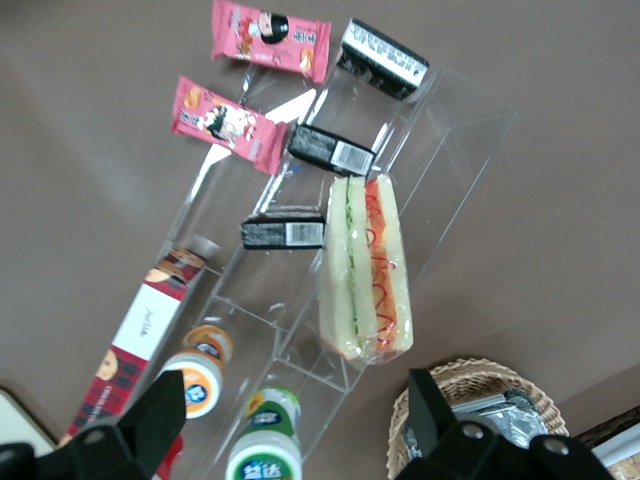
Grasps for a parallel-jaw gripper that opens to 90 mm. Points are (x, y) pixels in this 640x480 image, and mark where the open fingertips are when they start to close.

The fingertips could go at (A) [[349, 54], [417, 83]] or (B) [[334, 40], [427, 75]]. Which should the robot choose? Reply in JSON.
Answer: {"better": "B", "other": "too_narrow"}

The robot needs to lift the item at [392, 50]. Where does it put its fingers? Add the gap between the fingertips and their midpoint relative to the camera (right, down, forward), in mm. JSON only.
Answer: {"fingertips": [[368, 96], [396, 38]], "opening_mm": 55, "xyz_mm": [52, -154, 342]}

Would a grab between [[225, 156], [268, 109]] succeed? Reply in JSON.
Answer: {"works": true}

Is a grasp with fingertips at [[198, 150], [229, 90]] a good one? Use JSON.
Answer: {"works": true}

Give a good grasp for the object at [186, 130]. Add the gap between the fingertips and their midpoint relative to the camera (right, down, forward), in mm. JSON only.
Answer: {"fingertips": [[220, 156], [243, 97]], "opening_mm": 68, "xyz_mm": [-101, -124, 420]}

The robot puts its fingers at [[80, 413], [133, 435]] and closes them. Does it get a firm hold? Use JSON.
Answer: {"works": false, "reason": "off_balance"}

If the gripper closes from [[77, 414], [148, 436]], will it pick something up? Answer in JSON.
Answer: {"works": false, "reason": "off_balance"}

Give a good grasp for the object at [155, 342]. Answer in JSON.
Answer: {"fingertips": [[115, 331], [169, 358]]}

